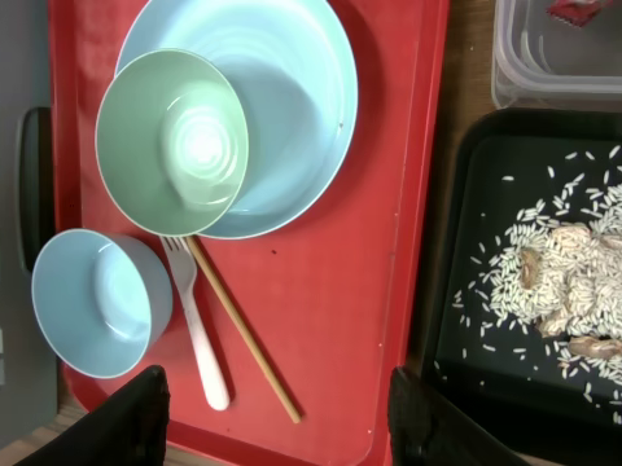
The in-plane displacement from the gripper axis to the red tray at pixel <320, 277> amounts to 3.0 cm to the right and 8.2 cm down.
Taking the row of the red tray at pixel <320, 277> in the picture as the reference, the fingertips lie below it.
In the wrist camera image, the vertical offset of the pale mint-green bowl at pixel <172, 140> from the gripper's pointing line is 0.2 cm up.
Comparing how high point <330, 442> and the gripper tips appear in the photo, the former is lower.
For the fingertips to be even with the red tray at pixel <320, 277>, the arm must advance 18.6 cm.
